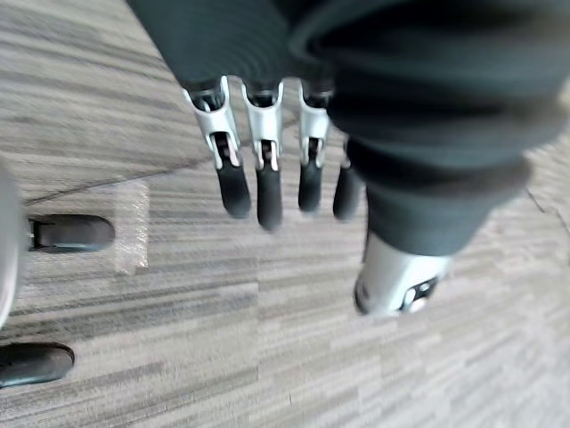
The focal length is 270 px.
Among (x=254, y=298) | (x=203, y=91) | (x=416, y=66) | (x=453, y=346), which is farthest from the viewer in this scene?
(x=453, y=346)

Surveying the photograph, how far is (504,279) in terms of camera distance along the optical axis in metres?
1.545

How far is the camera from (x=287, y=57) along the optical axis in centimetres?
6.4

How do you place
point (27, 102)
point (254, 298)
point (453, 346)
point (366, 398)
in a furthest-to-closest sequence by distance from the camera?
point (453, 346) → point (366, 398) → point (254, 298) → point (27, 102)

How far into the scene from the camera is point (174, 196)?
0.577 meters

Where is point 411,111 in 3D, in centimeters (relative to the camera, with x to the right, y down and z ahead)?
(2.3, -2.2, 5.4)

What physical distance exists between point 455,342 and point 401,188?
57.91 inches

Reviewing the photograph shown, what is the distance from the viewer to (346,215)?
192 mm

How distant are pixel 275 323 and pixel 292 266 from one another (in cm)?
15.3

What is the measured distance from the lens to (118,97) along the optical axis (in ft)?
1.724

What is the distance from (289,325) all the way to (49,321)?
500 millimetres

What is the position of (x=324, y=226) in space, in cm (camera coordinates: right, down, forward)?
(9.4, 1.4, 79.3)

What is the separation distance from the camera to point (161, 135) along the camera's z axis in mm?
565

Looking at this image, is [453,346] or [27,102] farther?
[453,346]

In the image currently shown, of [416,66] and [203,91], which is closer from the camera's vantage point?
[416,66]

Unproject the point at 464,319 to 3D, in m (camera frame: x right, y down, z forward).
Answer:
(0.811, 0.464, 1.278)

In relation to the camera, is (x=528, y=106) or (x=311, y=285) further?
(x=311, y=285)

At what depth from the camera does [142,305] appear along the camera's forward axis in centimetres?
54.4

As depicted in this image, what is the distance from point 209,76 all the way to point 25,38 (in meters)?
0.628

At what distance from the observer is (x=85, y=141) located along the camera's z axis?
1.633ft

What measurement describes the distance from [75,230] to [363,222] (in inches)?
29.12

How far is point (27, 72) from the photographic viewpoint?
1.489ft

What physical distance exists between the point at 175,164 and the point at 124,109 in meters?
0.135
